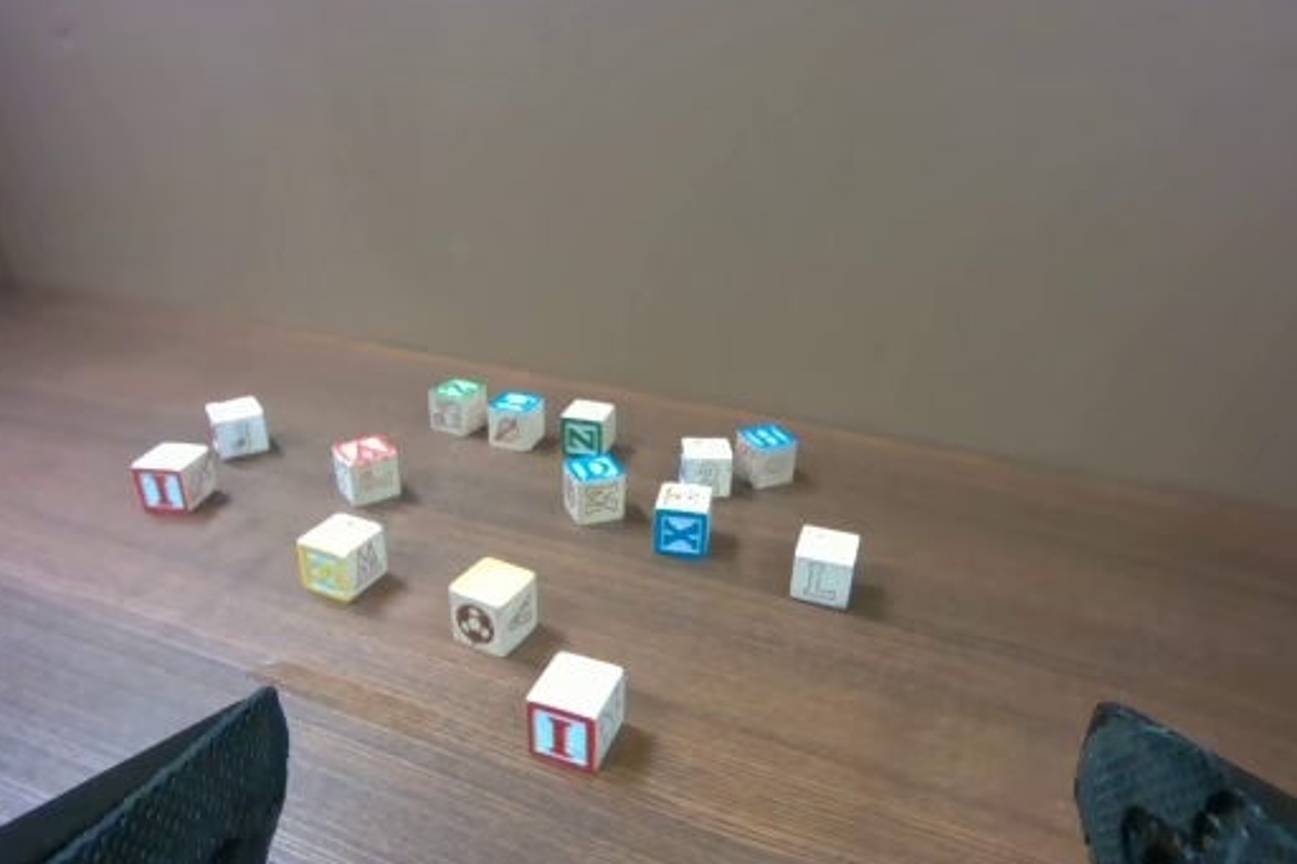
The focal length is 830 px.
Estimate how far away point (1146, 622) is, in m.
0.427
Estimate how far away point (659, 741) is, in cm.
33.9
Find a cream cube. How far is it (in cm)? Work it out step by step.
Pixel: (492, 591)
Edges: (492, 558), (492, 652)
Size in pixels = 652 - 558 = 94 px
Real size: about 4.4 cm
Distance from the camera = focal length * real size / size in pixels = 830 * 4.4 / 94 = 38.9 cm
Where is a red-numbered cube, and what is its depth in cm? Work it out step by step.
Pixel: (176, 480)
Edges: (173, 444), (173, 513)
Size in pixels = 513 - 444 = 69 px
Real size: about 4.1 cm
Distance from the camera = focal length * real size / size in pixels = 830 * 4.1 / 69 = 49.3 cm
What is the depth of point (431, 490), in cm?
52.0
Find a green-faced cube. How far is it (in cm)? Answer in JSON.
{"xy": [457, 406], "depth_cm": 58.8}
